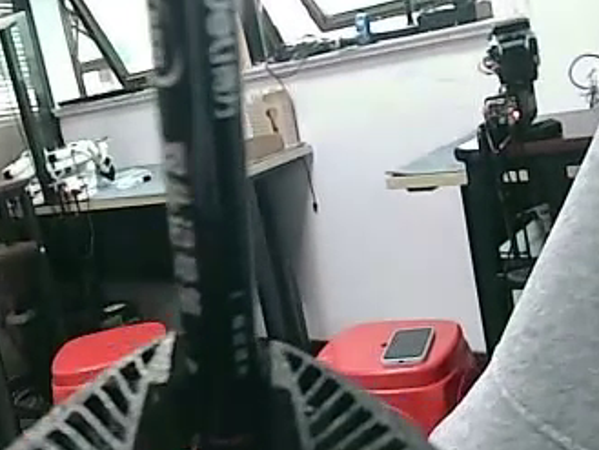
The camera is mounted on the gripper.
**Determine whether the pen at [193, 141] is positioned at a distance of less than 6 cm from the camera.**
No.

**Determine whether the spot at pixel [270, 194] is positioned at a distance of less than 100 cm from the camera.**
No.

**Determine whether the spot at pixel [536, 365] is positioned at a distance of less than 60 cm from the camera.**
Yes.

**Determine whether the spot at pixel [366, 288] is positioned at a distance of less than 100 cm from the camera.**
No.

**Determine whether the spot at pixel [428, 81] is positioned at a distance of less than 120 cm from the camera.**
No.

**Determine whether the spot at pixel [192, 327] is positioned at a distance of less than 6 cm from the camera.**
No.

